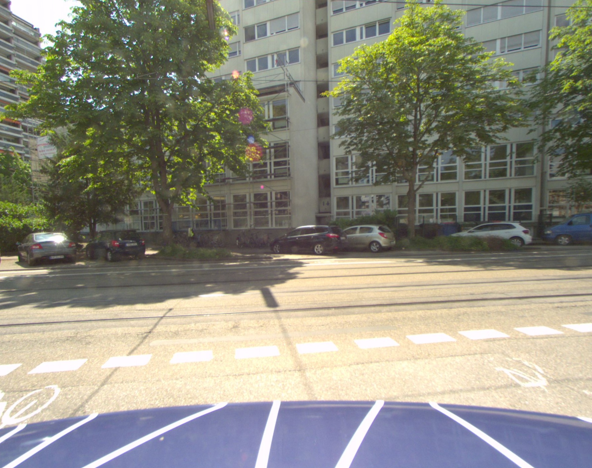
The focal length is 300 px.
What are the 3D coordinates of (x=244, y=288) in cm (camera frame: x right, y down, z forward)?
(-132, 138, 753)

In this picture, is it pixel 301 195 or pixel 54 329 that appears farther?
pixel 301 195

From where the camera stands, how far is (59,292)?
7.48m

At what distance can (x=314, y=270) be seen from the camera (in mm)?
10480

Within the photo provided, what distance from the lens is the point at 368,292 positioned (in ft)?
22.9

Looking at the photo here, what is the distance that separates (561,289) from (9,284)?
14.9 metres

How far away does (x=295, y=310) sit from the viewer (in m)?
5.57

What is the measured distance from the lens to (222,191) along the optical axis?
2483 cm

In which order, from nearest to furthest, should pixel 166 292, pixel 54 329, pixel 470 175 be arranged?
pixel 54 329 → pixel 166 292 → pixel 470 175

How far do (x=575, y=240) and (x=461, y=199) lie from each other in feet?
32.5

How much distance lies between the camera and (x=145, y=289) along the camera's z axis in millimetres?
7684

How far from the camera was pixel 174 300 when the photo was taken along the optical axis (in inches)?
252

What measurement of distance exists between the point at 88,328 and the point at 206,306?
200 cm

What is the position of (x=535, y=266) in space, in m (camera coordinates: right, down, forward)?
(7.89, 1.10, 10.58)

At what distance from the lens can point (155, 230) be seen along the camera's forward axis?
2744 cm

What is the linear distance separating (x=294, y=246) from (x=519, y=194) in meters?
25.1

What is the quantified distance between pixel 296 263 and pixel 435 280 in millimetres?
6020

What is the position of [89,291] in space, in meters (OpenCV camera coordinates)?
(-5.43, 1.49, 7.58)

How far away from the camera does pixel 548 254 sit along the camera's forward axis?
1435 cm

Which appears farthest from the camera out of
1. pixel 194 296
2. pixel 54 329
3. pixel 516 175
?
pixel 516 175

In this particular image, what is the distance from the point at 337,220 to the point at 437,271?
1811 cm

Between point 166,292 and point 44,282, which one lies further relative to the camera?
point 44,282

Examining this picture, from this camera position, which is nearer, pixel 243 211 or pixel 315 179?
pixel 243 211
